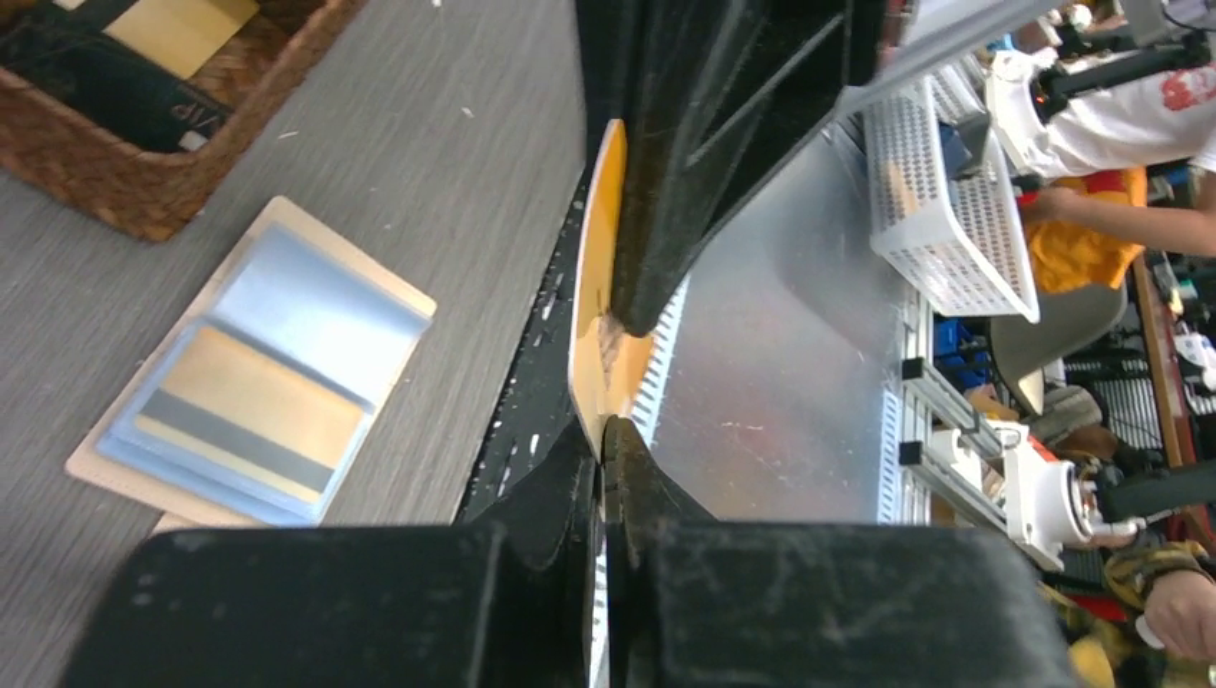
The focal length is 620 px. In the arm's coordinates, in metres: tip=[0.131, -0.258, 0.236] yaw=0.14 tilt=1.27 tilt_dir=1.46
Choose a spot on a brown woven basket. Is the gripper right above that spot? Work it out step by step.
Brown woven basket: pixel (129, 194)
Where the gripper would land: (331, 485)
Gap right in the picture ≈ -0.105 m
Gap up in the picture ≈ 0.110 m
Picture right, in the arm's axes = (cos(yaw), sin(yaw)) = (cos(0.14), sin(0.14)) = (0.990, 0.140)
Picture up, in the arm's axes = (-sin(yaw), cos(yaw)) = (-0.140, 0.990)
Move = gap right × picture right + gap up × picture up = -0.105 × (0.990, 0.140) + 0.110 × (-0.140, 0.990) = (-0.119, 0.094) m
New position = tip + move = (0.131, -0.258) + (-0.119, 0.094) = (0.012, -0.164) m
Distance to move = √((-0.119)² + 0.094²) = 0.152 m
Lined up (within 0.02 m)? 0.152 ≥ 0.02, so no
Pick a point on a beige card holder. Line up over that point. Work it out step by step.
Beige card holder: pixel (333, 304)
Where the gripper would land: (331, 485)
Gap right in the picture ≈ -0.012 m
Gap up in the picture ≈ 0.093 m
Picture right, in the arm's axes = (cos(yaw), sin(yaw)) = (cos(0.14), sin(0.14)) = (0.990, 0.140)
Picture up, in the arm's axes = (-sin(yaw), cos(yaw)) = (-0.140, 0.990)
Move = gap right × picture right + gap up × picture up = -0.012 × (0.990, 0.140) + 0.093 × (-0.140, 0.990) = (-0.025, 0.090) m
New position = tip + move = (0.131, -0.258) + (-0.025, 0.090) = (0.106, -0.168) m
Distance to move = √((-0.025)² + 0.090²) = 0.093 m
Lined up before the move (within 0.02 m)? 0.093 ≥ 0.02, so no
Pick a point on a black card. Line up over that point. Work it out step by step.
Black card: pixel (101, 86)
Where the gripper would land: (331, 485)
Gap right in the picture ≈ -0.126 m
Gap up in the picture ≈ 0.168 m
Picture right, in the arm's axes = (cos(yaw), sin(yaw)) = (cos(0.14), sin(0.14)) = (0.990, 0.140)
Picture up, in the arm's axes = (-sin(yaw), cos(yaw)) = (-0.140, 0.990)
Move = gap right × picture right + gap up × picture up = -0.126 × (0.990, 0.140) + 0.168 × (-0.140, 0.990) = (-0.148, 0.149) m
New position = tip + move = (0.131, -0.258) + (-0.148, 0.149) = (-0.017, -0.109) m
Distance to move = √((-0.148)² + 0.149²) = 0.210 m
Lined up before the move (within 0.02 m)? 0.210 ≥ 0.02, so no
